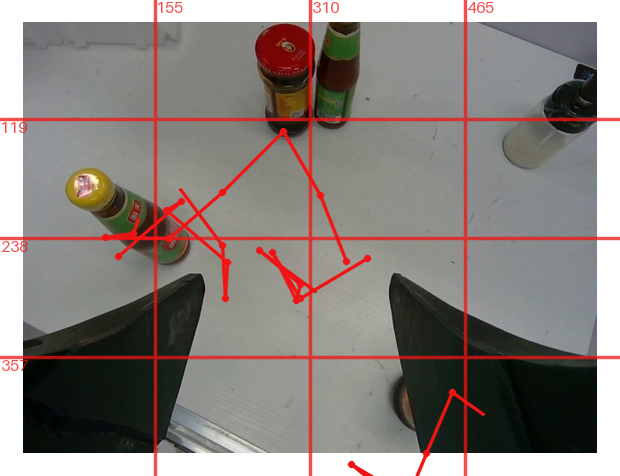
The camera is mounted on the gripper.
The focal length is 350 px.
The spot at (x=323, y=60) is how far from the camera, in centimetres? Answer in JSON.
{"answer_cm": 40.0}
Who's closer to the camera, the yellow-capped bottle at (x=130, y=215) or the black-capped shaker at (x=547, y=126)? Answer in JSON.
{"answer": "yellow-capped bottle"}
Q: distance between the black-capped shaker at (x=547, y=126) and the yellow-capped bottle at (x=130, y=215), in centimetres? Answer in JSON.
{"answer_cm": 48.0}
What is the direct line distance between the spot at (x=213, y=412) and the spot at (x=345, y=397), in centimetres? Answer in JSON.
{"answer_cm": 15.4}
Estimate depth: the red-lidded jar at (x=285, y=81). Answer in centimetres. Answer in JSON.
{"answer_cm": 39.0}
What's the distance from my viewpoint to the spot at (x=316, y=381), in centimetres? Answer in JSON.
{"answer_cm": 41.5}
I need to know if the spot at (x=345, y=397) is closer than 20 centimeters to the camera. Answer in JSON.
{"answer": false}
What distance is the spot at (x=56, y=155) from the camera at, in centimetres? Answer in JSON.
{"answer_cm": 48.6}
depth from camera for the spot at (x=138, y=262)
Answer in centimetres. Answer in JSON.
{"answer_cm": 44.8}
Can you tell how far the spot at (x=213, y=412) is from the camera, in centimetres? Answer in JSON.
{"answer_cm": 40.3}
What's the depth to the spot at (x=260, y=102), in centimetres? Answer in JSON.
{"answer_cm": 51.6}
